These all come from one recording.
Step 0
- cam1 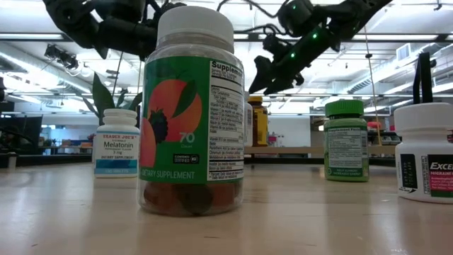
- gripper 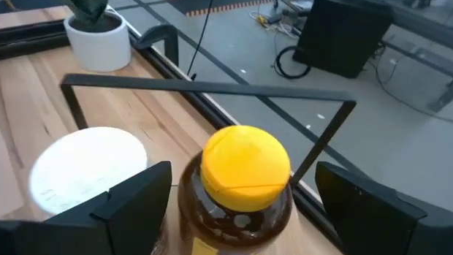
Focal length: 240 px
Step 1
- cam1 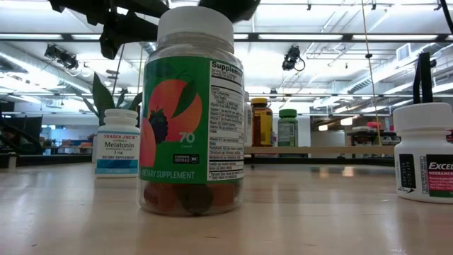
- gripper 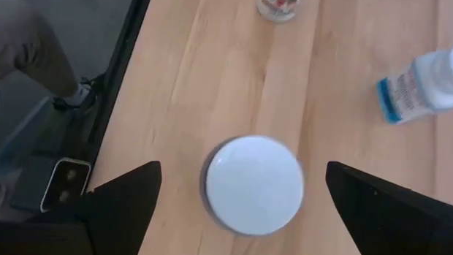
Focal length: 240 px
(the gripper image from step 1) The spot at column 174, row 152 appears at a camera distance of 23 cm.
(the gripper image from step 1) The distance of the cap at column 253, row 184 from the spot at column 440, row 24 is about 32 cm.
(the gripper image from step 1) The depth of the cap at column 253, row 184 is 12 cm.
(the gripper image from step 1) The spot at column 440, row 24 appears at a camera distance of 28 cm.
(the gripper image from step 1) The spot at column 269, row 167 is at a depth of 12 cm.
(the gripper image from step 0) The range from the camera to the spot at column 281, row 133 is 152 cm.
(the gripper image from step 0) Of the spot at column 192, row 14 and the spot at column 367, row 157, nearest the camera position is the spot at column 367, row 157.
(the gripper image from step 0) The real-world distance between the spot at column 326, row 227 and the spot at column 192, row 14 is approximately 268 cm.
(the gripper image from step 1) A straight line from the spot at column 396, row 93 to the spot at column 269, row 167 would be 18 cm long.
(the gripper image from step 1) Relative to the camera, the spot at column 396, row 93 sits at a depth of 22 cm.
